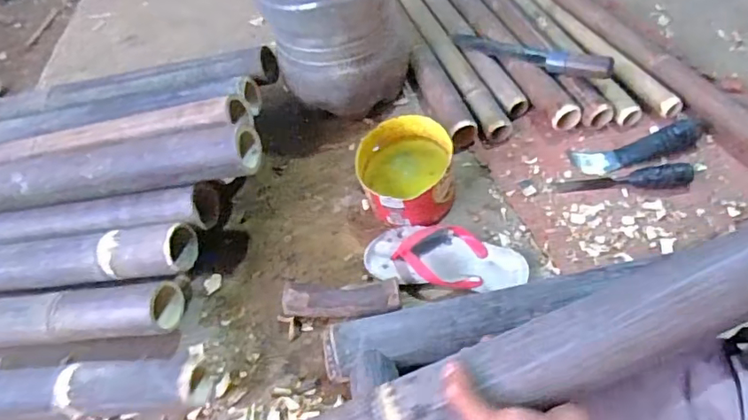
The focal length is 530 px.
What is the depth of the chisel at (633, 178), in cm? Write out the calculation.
Edges: (553, 183), (694, 178)
Physical size ≈ 22.1 cm
Size in the image = √((694 - 553)² + (183 - 178)²) = 141 px
Distance = focal length · physical size / size in the image = 530 · 22.1 / 141 = 83.1 cm
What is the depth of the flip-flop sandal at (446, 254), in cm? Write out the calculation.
Edges: (365, 249), (529, 266)
Physical size ≈ 24.7 cm
Size in the image = √((529 - 365)² + (266 - 249)²) = 165 px
Distance = focal length · physical size / size in the image = 530 · 24.7 / 165 = 79.3 cm
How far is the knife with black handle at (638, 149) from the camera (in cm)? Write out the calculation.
Edges: (574, 167), (707, 128)
Physical size ≈ 22.3 cm
Size in the image = √((707 - 574)² + (167 - 128)²) = 139 px
Distance = focal length · physical size / size in the image = 530 · 22.3 / 139 = 85.0 cm
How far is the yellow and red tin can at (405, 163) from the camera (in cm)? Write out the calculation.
Edges: (404, 114), (404, 225)
Physical size ≈ 17.6 cm
Size in the image = 225 - 114 = 111 px
Distance = focal length · physical size / size in the image = 530 · 17.6 / 111 = 84.0 cm
